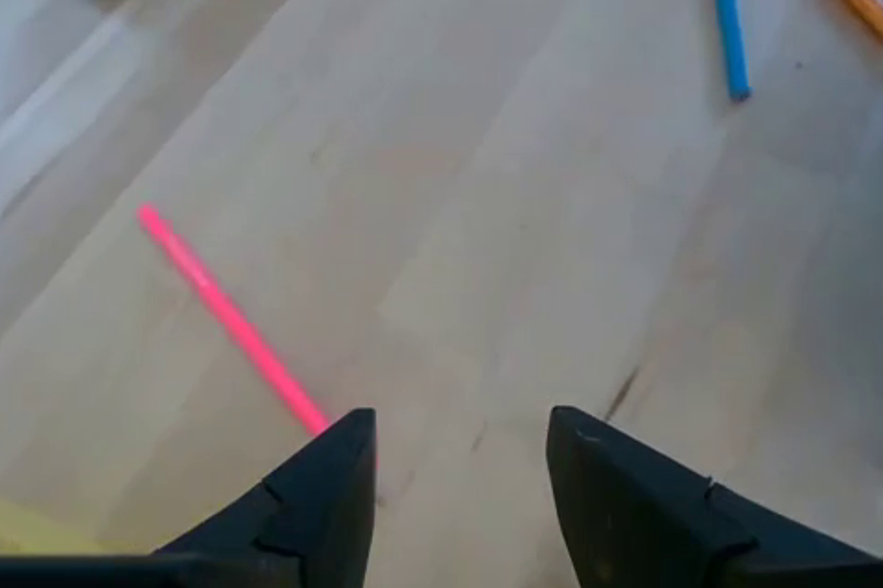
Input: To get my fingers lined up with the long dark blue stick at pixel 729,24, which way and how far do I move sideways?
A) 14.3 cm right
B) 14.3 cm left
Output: A
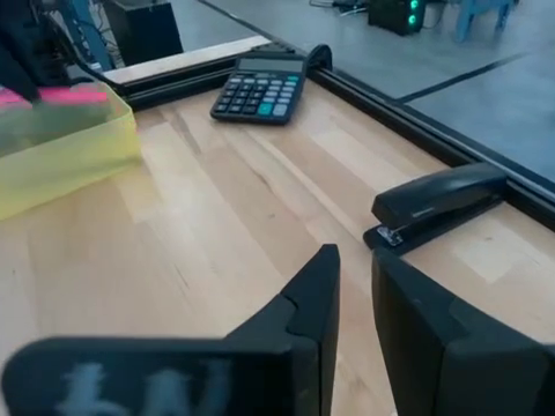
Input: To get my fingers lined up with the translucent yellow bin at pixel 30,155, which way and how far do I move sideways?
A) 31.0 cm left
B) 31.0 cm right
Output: A
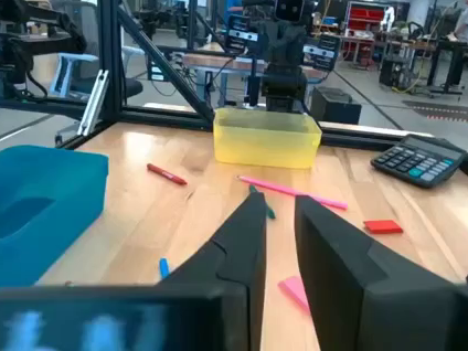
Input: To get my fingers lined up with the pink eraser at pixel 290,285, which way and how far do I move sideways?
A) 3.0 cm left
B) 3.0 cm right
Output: B
